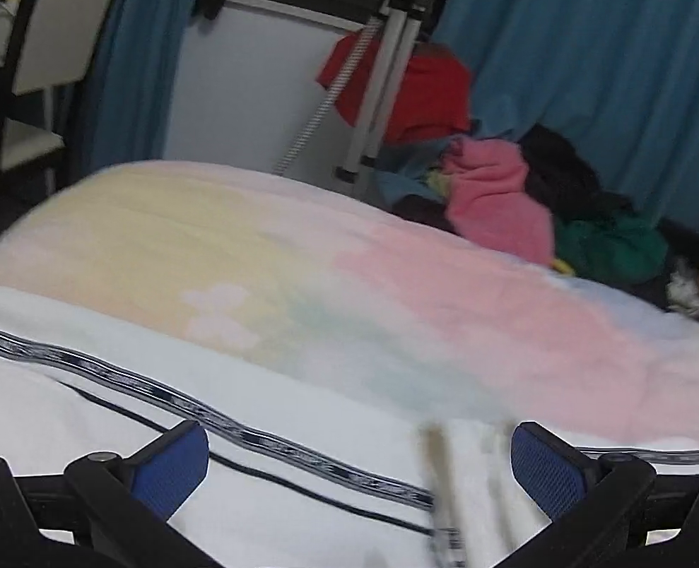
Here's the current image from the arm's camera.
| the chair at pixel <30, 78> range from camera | 40 in. |
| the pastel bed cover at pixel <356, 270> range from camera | 25 in. |
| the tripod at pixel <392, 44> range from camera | 46 in. |
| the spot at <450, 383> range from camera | 20 in. |
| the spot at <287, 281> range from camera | 22 in. |
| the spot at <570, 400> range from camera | 22 in. |
